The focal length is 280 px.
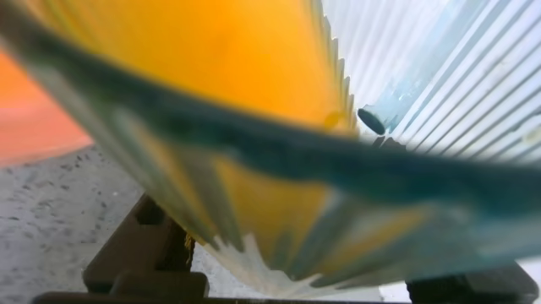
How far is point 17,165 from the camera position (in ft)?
0.402

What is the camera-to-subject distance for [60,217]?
13.7 centimetres

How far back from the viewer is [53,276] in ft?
0.440

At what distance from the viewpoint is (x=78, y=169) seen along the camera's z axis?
0.471 feet

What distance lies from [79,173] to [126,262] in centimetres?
10.3

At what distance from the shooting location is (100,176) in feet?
0.503

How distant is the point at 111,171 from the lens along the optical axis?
0.158 m

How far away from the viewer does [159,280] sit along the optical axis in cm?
6.2

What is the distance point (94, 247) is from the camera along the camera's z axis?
0.493 feet

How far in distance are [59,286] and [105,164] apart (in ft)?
0.213

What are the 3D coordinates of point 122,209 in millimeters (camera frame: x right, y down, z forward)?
(-88, 33, 164)

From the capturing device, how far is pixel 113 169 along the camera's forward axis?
0.523 feet

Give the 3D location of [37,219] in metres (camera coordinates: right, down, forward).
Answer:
(-0.110, 0.030, 0.129)

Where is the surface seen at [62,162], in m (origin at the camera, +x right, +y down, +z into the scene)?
(-0.104, 0.004, 0.137)

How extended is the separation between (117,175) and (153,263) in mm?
113
